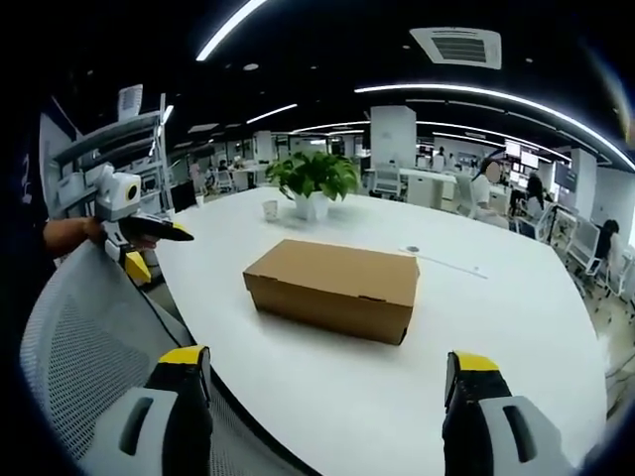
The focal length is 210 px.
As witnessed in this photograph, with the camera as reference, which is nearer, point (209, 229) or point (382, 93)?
point (209, 229)

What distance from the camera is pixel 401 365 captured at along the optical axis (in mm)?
275

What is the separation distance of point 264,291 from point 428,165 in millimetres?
5665

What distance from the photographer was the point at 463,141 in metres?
4.659

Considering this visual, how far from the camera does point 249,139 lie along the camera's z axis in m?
5.302

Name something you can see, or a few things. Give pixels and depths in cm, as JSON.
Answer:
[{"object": "lid", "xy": [337, 266], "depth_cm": 37.4}]

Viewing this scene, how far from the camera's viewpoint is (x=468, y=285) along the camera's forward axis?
1.436 ft

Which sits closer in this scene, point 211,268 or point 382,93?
point 211,268

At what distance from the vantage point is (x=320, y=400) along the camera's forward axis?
234 mm

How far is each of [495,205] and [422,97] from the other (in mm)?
3510

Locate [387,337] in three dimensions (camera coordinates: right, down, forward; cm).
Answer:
(9.6, 13.5, 31.2)

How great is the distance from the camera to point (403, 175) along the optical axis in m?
3.058

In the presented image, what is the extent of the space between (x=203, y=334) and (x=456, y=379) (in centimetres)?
40.9

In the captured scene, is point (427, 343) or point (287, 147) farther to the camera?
point (287, 147)

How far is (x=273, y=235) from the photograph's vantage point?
755 millimetres

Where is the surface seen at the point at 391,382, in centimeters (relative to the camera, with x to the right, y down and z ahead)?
(9.1, 18.3, 25.1)

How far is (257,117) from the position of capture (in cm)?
475.6

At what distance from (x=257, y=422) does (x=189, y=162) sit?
6.785 metres
